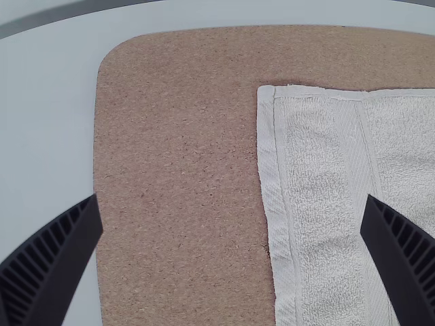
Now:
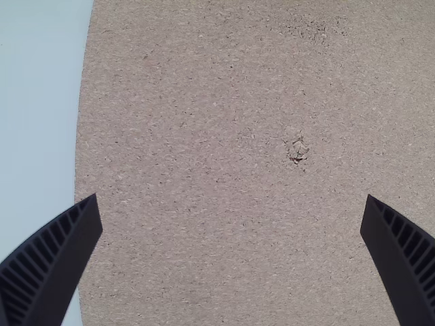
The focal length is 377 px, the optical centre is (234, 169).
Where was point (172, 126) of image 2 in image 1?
[171, 248]
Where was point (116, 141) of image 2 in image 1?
[129, 264]
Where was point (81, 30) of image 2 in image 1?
[87, 176]
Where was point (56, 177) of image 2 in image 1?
[83, 295]
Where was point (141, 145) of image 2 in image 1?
[149, 264]
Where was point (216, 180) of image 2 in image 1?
[213, 285]
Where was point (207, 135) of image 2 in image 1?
[200, 251]
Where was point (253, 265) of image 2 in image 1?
out of view
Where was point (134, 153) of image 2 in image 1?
[144, 272]
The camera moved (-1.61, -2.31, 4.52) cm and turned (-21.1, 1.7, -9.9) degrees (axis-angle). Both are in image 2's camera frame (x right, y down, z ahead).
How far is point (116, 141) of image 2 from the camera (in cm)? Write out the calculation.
In image 1: (129, 264)
Lens distortion: too large to triangulate
Estimated depth ≈ 19.0 cm
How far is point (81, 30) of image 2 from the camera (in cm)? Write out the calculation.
In image 1: (87, 176)
Lens distortion: too large to triangulate
Estimated depth ≈ 18.7 cm
